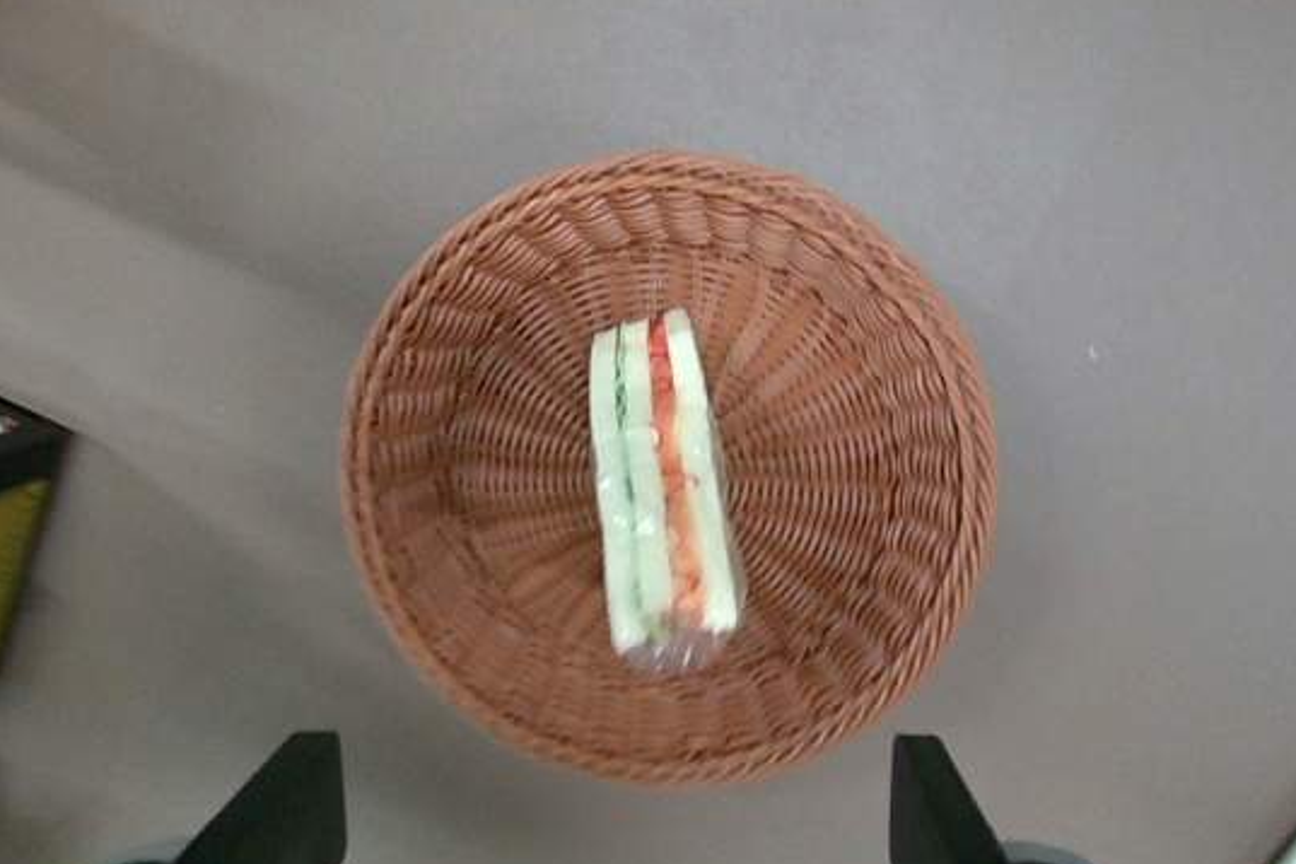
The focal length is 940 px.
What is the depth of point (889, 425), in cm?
44.9
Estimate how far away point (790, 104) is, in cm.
42.5
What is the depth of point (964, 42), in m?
0.416
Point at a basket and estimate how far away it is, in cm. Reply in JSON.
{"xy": [845, 384], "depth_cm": 44.5}
